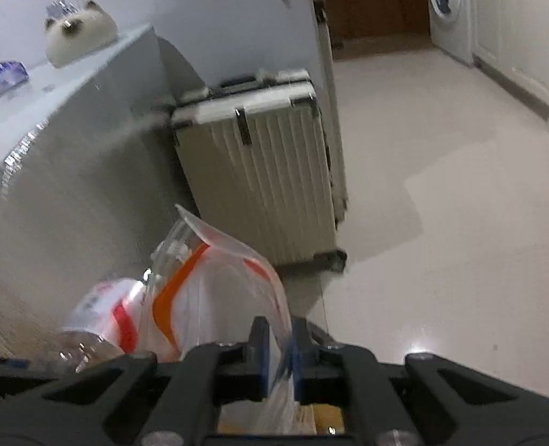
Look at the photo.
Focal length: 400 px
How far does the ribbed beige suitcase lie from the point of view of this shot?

Approx. 92.8 cm.

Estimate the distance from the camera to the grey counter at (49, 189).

Approx. 41.0 cm.

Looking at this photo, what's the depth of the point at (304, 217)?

Approx. 102.8 cm.

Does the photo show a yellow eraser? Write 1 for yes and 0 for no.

0

